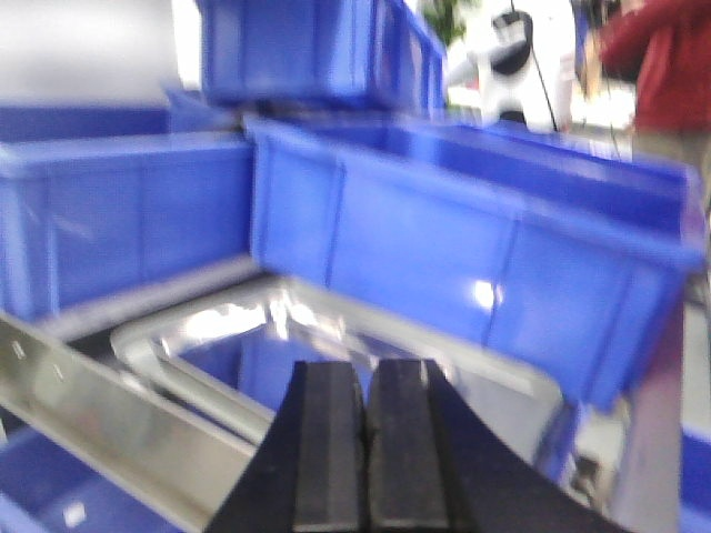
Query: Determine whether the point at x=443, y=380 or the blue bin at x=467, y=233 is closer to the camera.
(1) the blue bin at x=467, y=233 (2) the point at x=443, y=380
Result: 2
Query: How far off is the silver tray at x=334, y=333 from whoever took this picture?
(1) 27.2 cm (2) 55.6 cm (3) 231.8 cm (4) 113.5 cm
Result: 2
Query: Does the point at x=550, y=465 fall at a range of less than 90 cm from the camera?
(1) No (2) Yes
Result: 2
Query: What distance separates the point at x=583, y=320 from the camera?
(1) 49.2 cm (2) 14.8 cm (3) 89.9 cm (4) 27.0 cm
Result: 1
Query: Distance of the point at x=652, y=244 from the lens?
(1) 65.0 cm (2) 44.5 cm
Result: 2
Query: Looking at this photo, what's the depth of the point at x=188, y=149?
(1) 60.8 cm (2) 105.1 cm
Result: 1
